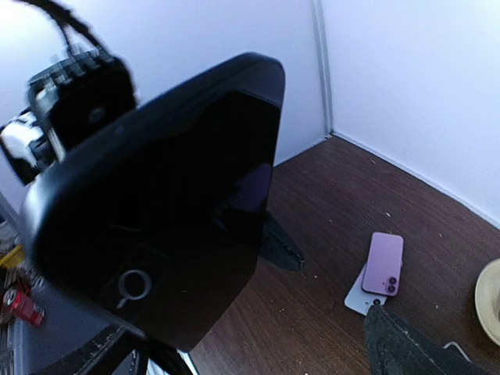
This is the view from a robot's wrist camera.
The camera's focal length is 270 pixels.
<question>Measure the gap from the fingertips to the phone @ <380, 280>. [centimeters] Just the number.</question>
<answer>43.6</answer>
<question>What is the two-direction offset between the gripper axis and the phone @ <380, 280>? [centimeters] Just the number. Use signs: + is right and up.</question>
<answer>(23.6, -25.1)</answer>
